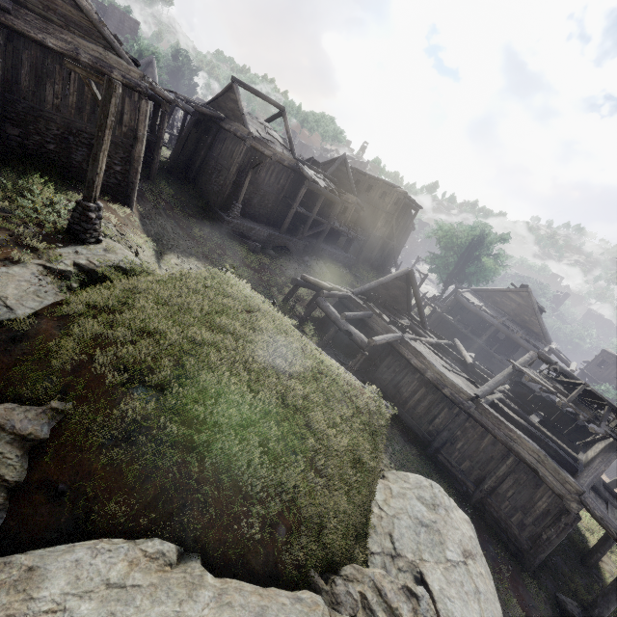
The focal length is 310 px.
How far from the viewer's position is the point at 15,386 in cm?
566

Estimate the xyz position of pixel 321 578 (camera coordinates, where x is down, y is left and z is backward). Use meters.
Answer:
(5.21, -0.25, -5.94)

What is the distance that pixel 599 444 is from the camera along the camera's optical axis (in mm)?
15398

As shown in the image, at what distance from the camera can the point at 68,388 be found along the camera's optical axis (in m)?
5.81

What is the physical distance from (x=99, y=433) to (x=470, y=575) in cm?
1060

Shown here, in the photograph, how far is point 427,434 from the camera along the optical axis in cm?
1516

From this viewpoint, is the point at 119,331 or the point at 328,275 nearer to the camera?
the point at 119,331

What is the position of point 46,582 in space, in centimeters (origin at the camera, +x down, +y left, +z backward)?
(337, 322, -379)

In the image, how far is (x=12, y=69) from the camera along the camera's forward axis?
11414 millimetres

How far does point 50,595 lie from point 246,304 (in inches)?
304

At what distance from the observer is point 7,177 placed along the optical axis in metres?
11.3

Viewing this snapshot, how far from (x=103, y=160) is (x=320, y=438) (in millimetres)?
10229

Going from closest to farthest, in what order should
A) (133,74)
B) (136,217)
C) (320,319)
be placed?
(133,74) → (136,217) → (320,319)

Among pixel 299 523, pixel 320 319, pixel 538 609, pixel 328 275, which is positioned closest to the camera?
pixel 299 523

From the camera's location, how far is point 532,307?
29.1 m

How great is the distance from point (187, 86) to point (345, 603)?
83.0 meters

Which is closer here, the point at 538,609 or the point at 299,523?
the point at 299,523

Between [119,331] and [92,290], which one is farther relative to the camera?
[92,290]

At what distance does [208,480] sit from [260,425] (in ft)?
4.59

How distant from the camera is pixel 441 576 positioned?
8.35 m

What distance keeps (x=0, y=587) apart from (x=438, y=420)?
1521cm

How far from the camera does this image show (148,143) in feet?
68.8

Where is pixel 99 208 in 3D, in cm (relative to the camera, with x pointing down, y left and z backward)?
(-323, 677, -1000)
